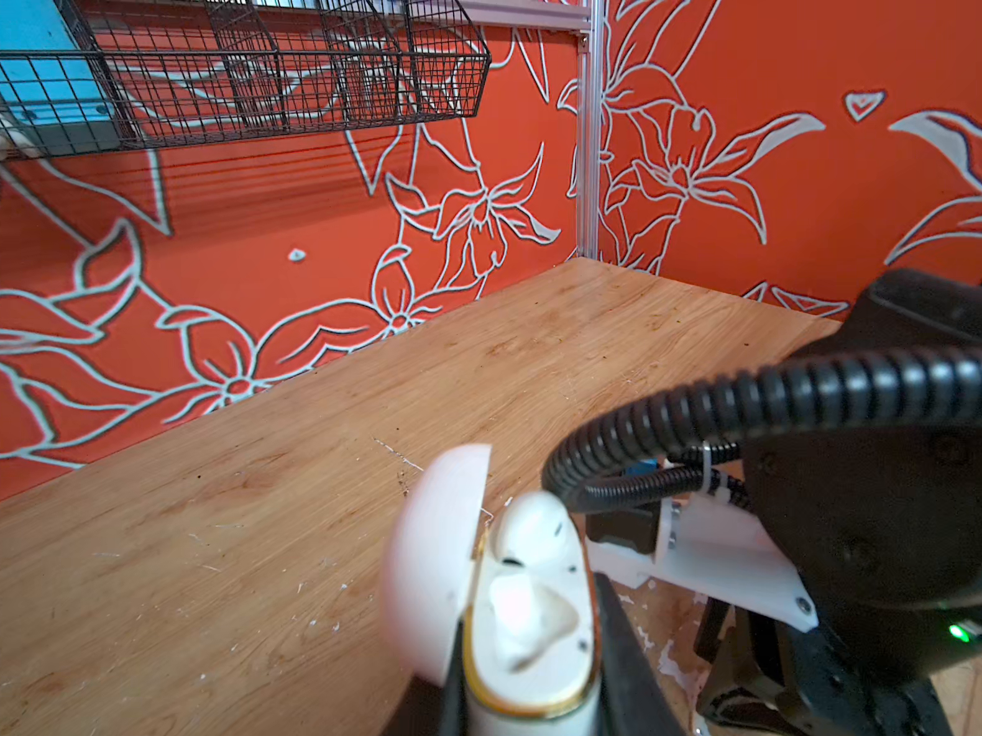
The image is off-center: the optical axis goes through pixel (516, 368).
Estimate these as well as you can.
(1) With the camera at the origin and axes x right, y down, z forward, what are the coordinates of the earbud in cm?
Solution: (0.1, 3.3, 8.3)
